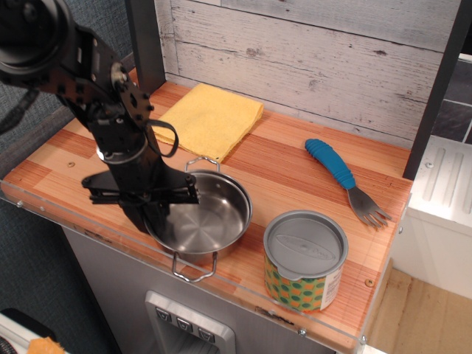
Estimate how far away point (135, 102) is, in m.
0.337
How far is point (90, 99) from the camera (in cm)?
30.2
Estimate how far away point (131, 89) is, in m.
0.324
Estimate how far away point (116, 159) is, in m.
0.348
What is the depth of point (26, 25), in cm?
21.2
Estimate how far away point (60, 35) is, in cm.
22.9
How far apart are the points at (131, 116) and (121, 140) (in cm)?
2.6
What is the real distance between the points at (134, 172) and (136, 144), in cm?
2.7
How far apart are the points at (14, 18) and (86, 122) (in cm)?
13.2
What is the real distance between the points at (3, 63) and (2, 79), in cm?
3.6
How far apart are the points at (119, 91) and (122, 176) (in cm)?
9.2
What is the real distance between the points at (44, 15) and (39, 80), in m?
0.056
